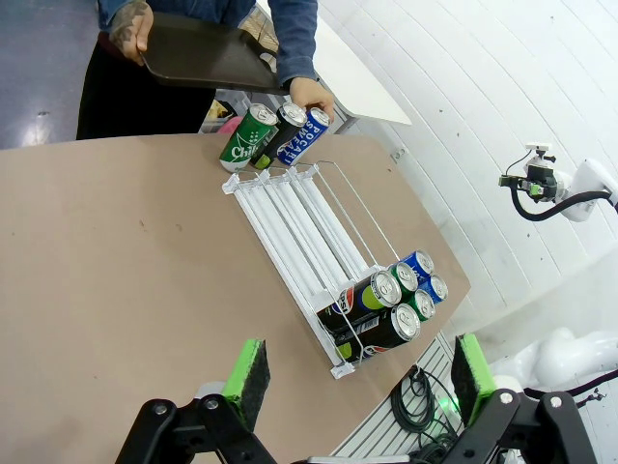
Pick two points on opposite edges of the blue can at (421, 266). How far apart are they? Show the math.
Physical size ≈ 5.2 cm
Endpoints: (411, 253), (429, 276)
Apparent size = √((429 − 411)² + (276 − 253)²) = 29 px
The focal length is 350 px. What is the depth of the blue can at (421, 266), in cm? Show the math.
Depth = focal length × physical size / apparent size = 350 × 5.2 / 29 = 62.8 cm
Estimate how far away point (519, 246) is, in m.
1.713
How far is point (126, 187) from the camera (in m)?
0.470
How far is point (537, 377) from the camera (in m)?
0.695
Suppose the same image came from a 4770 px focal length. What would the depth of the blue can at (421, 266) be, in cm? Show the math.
Depth = focal length × physical size / apparent size = 4770 × 5.2 / 29 = 855.3 cm
